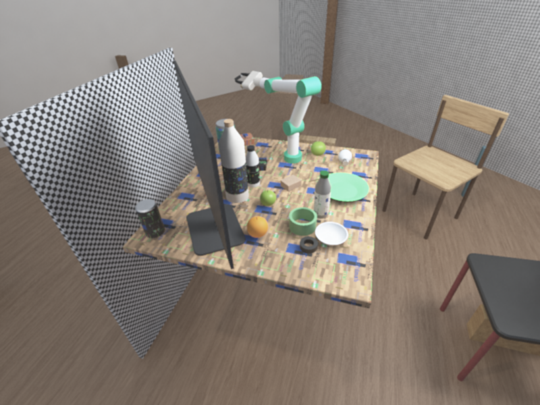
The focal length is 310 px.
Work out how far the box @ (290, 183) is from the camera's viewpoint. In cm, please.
121
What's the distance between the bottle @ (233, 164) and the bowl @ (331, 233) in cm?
41
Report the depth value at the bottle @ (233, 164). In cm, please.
106
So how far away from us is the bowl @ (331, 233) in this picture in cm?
102
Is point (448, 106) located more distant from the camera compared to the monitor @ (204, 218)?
yes
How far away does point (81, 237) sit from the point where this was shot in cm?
111
